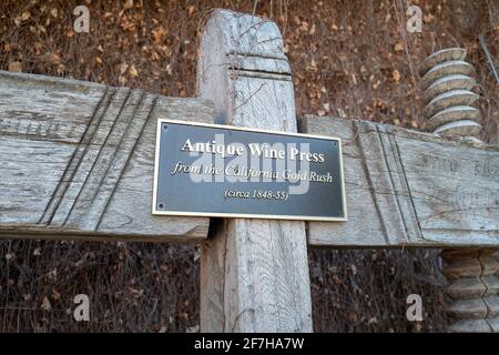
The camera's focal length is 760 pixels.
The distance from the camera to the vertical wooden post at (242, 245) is 1.2 m.
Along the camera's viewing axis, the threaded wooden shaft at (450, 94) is 1.6 m out.
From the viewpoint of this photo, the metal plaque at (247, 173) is 1.3 m away.
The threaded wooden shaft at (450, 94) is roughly 0.1 m across.
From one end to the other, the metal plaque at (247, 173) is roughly 0.3 m.
